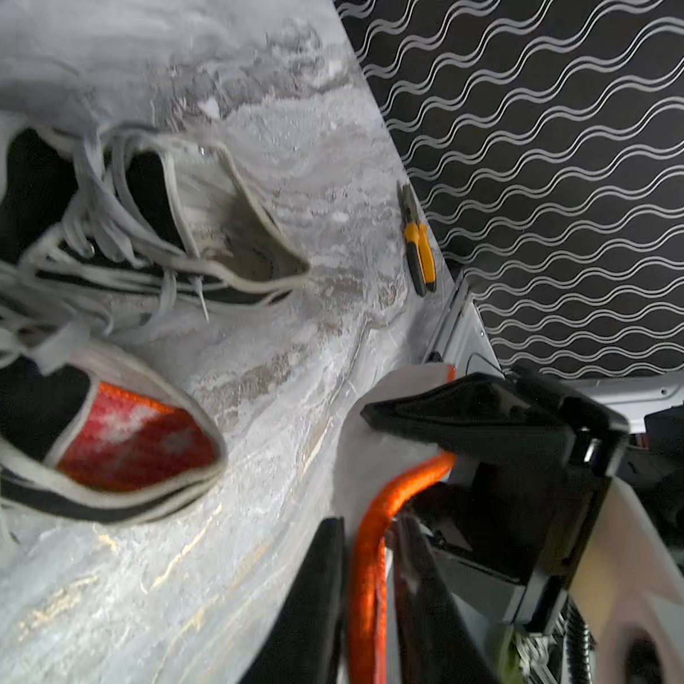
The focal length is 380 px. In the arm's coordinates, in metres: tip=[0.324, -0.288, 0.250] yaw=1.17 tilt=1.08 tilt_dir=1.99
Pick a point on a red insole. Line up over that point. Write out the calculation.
Red insole: pixel (135, 444)
Going straight down, the gripper lands at: (372, 539)
Error right in the image ≈ 0.023 m (measured parallel to the ground, though from here the point appears left of the landing spot)
Error up in the image ≈ 0.013 m
Image right, in the arm's axes = (cos(yaw), sin(yaw)) = (cos(1.17), sin(1.17)) = (0.390, 0.921)
Image up, in the arm's axes = (-sin(yaw), cos(yaw)) = (-0.921, 0.390)
Move = error right · image right + error up · image up = 0.023 · (0.390, 0.921) + 0.013 · (-0.921, 0.390) = (-0.003, 0.026) m
Goal = tip + move = (0.324, -0.288) + (-0.003, 0.026) = (0.321, -0.262) m
Length of the move = √((-0.003)² + 0.026²) = 0.026 m
Lined up already (within 0.02 m)? 0.026 ≥ 0.02, so no
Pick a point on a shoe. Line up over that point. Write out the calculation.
Shoe: pixel (164, 195)
Going straight down, the gripper lands at: (372, 539)
Error right in the image ≈ -0.003 m
Error up in the image ≈ 0.140 m
Image right, in the arm's axes = (cos(yaw), sin(yaw)) = (cos(1.17), sin(1.17)) = (0.390, 0.921)
Image up, in the arm's axes = (-sin(yaw), cos(yaw)) = (-0.921, 0.390)
Move = error right · image right + error up · image up = -0.003 · (0.390, 0.921) + 0.140 · (-0.921, 0.390) = (-0.130, 0.052) m
Goal = tip + move = (0.324, -0.288) + (-0.130, 0.052) = (0.194, -0.236) m
Length of the move = √((-0.130)² + 0.052²) = 0.140 m
Lined up already (within 0.02 m)? 0.140 ≥ 0.02, so no
